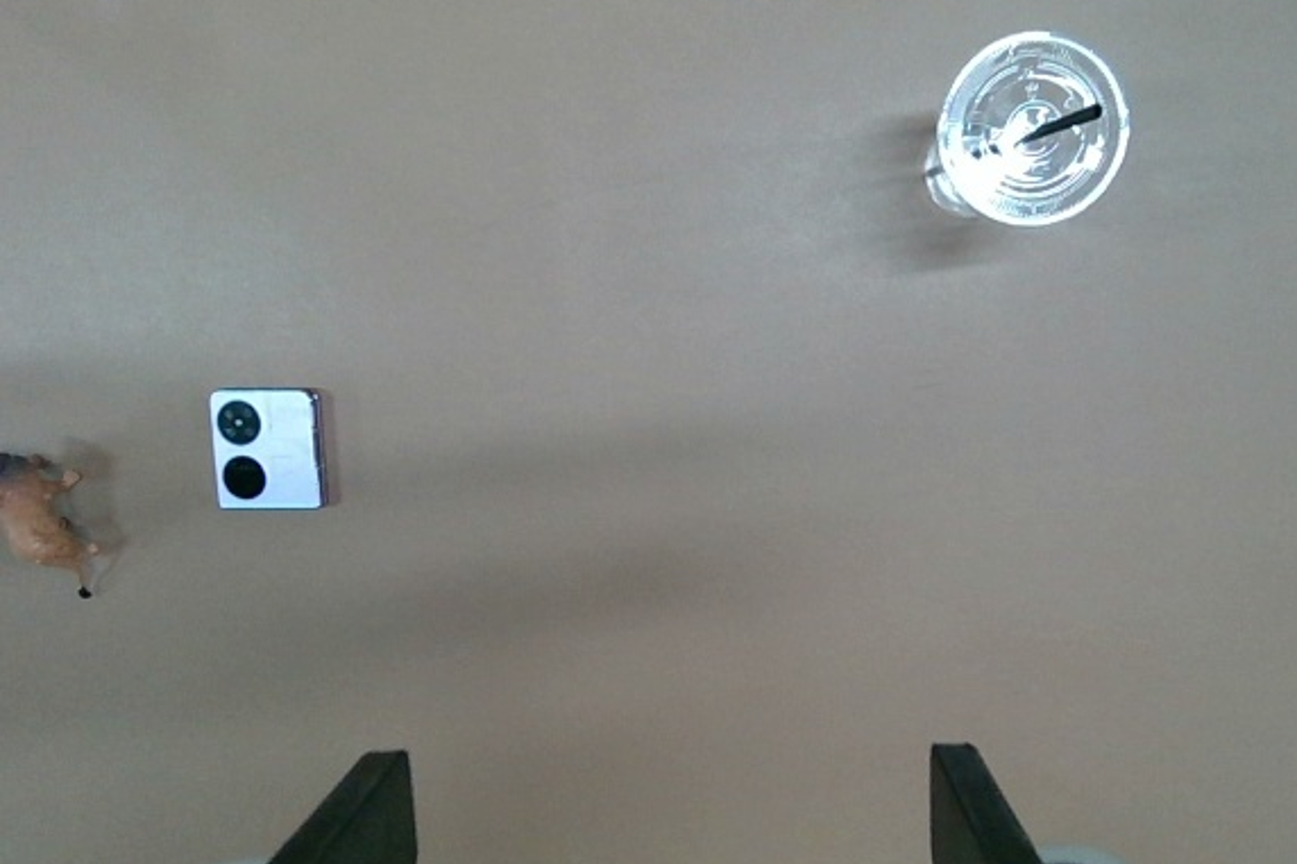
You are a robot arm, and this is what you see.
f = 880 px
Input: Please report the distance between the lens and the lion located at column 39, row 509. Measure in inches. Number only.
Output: 24.5
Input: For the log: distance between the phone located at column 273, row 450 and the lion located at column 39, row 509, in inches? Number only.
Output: 6.9
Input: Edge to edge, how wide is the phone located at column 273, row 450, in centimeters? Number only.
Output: 8.3
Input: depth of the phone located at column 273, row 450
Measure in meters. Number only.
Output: 0.622
